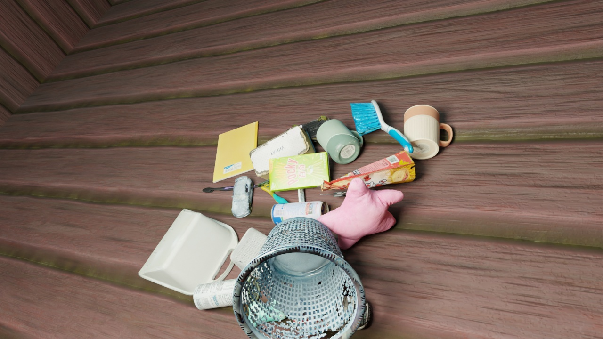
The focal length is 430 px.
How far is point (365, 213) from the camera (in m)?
0.876
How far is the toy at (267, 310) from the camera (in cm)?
93.1
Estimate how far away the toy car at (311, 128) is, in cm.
122.7
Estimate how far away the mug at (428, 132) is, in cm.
103.0
